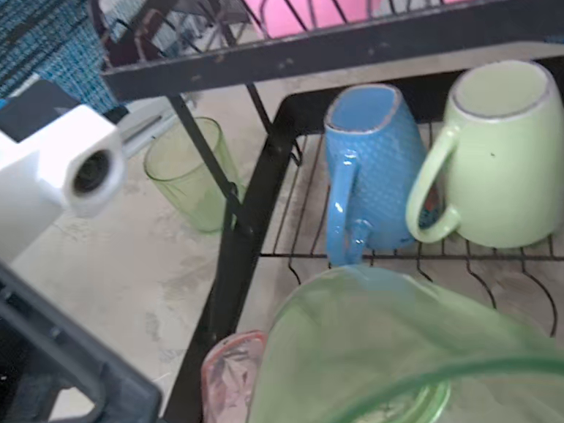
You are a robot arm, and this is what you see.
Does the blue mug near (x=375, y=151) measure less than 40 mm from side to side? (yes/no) no
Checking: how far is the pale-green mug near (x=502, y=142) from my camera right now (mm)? 305 mm
